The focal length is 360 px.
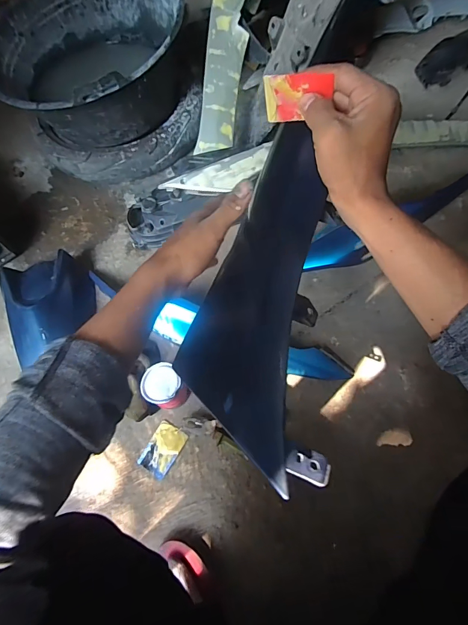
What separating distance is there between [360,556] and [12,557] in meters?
0.515

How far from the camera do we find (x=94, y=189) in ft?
3.048

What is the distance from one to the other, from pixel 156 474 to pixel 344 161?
58.2 cm

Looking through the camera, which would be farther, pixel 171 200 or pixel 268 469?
pixel 171 200

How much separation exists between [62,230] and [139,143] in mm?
287

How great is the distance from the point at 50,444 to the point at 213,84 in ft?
2.727

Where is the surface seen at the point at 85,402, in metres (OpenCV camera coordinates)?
(-0.110, 0.066, 0.264)

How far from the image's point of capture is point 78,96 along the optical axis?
68.8 centimetres

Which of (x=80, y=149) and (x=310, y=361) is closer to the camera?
(x=310, y=361)

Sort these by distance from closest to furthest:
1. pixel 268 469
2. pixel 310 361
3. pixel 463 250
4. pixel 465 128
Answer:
pixel 268 469 → pixel 310 361 → pixel 463 250 → pixel 465 128

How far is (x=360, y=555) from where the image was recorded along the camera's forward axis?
0.542m

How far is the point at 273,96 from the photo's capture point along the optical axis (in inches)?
12.43

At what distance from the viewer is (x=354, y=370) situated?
679 mm

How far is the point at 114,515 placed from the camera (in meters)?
0.613

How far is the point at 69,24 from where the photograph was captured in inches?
36.80

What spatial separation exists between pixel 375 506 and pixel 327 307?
1.197 feet

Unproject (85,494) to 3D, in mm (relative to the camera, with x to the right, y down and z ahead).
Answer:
(-264, 322, 635)

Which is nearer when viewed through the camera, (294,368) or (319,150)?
(319,150)

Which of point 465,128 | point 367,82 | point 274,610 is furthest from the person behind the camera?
point 465,128

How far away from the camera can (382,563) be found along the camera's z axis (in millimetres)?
525

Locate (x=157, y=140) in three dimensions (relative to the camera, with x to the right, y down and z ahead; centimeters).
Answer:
(-18.6, -41.6, 86.6)

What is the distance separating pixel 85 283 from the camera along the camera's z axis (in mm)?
785

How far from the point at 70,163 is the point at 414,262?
2.864 ft
